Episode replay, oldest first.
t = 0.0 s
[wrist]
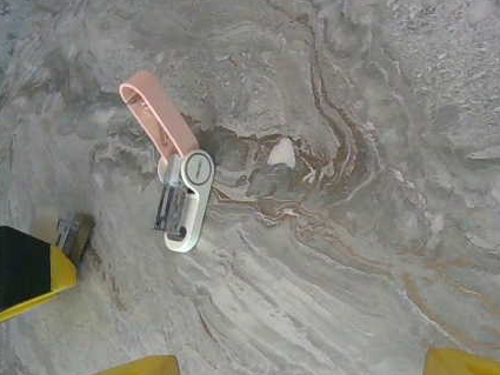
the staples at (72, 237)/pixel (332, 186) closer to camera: pixel (332, 186)
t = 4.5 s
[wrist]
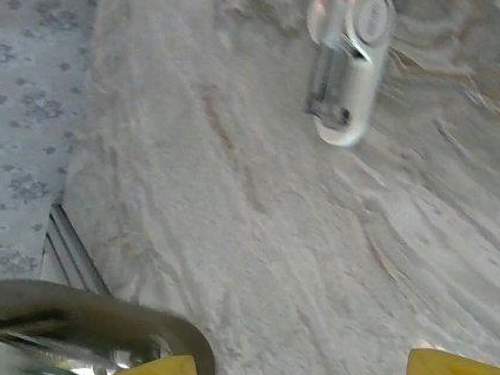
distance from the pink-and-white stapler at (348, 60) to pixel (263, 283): 127 millimetres
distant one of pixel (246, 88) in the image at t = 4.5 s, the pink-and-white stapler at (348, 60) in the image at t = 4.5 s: pixel (246, 88) in the image at t = 4.5 s
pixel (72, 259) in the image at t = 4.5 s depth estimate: 573 millimetres
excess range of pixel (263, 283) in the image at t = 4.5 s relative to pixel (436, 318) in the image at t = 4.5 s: 90 millimetres
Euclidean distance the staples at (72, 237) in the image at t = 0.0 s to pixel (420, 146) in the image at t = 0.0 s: 299 millimetres
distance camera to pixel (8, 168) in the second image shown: 637 millimetres
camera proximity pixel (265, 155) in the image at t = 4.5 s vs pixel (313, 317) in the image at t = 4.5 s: pixel (313, 317) in the image at t = 4.5 s
